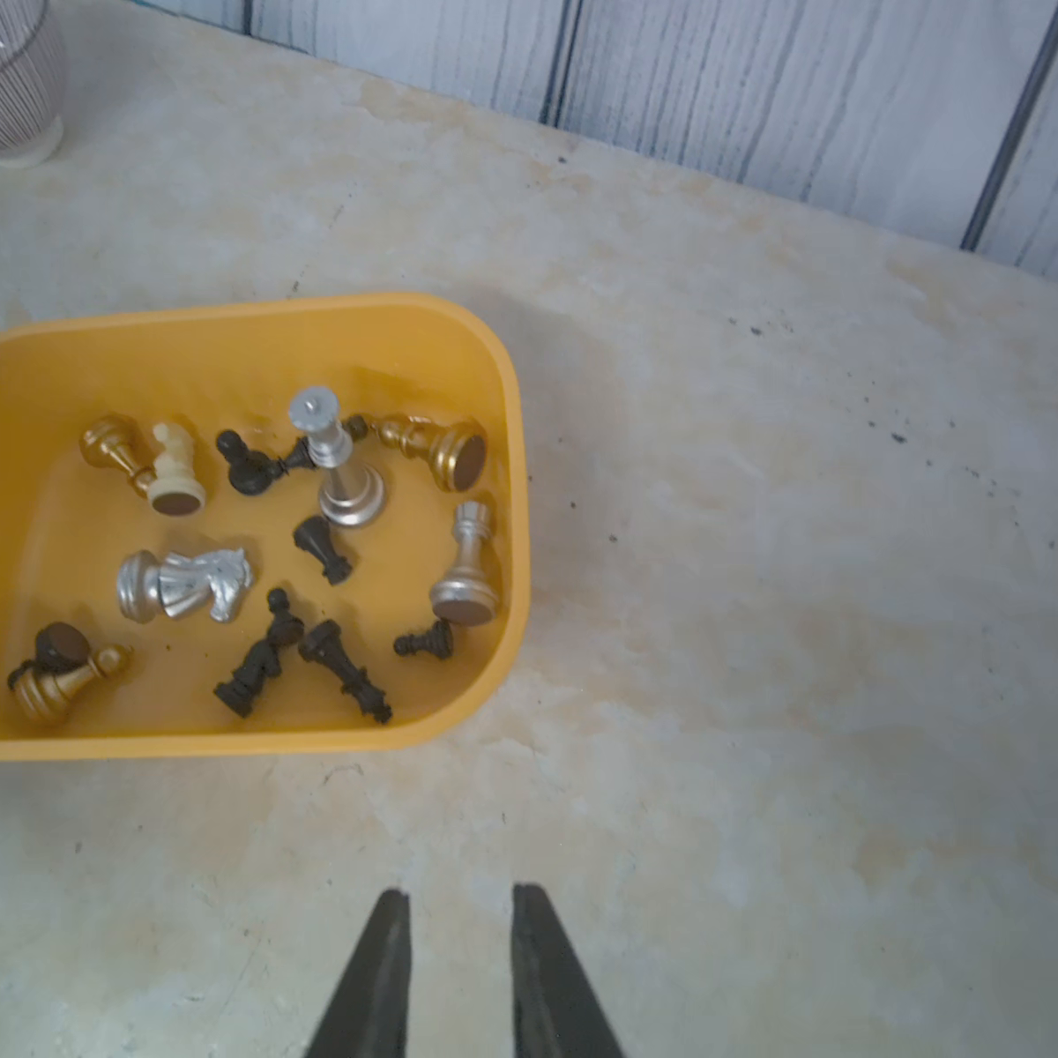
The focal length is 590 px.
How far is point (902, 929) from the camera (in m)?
0.209
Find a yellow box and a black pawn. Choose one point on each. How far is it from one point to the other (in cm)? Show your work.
Yellow box: pixel (6, 531), depth: about 26.7 cm
Black pawn: pixel (311, 534), depth: about 26.1 cm
Gap across the image: about 13.9 cm
Depth gap = 26.7 - 26.1 = 0.6 cm
Total distance = sqrt(gap across the image^2 + depth gap^2) = sqrt(13.9^2 + 0.6^2) = 13.9 cm
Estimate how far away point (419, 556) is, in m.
0.266
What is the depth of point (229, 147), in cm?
36.4
